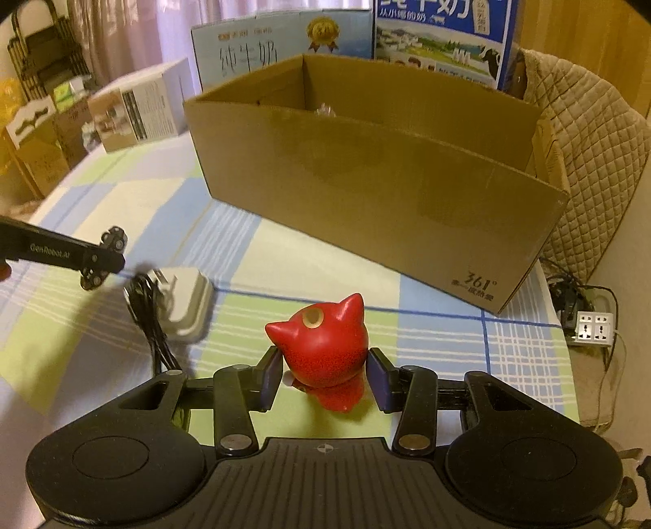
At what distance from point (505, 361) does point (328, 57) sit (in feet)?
1.333

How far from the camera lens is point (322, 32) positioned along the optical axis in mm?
326

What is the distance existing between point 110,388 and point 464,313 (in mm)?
301

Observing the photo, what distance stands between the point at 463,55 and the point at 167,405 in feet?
1.590

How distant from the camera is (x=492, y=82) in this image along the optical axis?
307 millimetres

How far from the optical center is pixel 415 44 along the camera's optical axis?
33.9 cm

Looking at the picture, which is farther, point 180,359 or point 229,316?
point 229,316

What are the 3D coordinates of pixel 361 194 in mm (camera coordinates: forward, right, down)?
(217, 27, -65)

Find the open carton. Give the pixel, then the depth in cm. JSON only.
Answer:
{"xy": [379, 195], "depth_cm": 20.9}

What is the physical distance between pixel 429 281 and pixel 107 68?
1963mm

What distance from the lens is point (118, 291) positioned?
10.15 inches

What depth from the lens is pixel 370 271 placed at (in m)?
0.264

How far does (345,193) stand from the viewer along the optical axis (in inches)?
8.84

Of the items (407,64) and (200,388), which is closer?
(200,388)

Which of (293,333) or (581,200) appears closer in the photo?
(293,333)

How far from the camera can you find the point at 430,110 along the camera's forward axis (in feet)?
1.039

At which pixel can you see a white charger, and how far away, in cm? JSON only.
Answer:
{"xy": [185, 301], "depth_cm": 21.7}

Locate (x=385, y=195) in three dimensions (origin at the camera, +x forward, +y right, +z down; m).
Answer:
(0.206, 0.042, -0.061)

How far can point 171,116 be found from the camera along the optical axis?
0.432 metres
